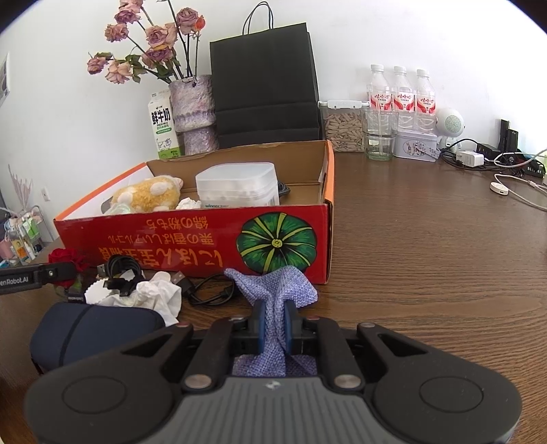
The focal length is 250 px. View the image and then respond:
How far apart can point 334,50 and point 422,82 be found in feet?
0.777

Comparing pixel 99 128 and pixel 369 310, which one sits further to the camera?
pixel 99 128

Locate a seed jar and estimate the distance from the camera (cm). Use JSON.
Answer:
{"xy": [344, 125], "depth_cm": 51.6}

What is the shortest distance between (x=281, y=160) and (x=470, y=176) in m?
0.387

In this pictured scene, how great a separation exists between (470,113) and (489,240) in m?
0.529

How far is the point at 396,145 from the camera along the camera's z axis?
1.599 ft

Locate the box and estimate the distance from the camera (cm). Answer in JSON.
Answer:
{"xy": [191, 236], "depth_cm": 19.1}

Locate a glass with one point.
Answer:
(379, 138)

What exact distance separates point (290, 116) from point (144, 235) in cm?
46.1

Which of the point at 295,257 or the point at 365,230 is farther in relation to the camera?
the point at 365,230

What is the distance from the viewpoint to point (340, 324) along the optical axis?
164 millimetres

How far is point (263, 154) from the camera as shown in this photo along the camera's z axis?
368 mm

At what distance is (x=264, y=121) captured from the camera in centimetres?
54.9

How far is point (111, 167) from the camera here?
0.856 metres

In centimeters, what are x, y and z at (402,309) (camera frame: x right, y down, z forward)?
(9.4, 4.6, 16.6)

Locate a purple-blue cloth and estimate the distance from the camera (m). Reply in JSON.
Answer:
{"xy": [274, 290], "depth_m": 0.153}

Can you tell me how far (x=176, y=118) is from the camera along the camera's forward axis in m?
0.578

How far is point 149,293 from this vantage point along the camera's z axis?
0.170 m

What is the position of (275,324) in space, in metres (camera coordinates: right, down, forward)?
(0.001, 0.039, 0.123)

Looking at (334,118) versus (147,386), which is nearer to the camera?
(147,386)

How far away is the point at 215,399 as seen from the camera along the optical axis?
48 mm

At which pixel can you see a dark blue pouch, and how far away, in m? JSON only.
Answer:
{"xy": [92, 331], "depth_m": 0.133}
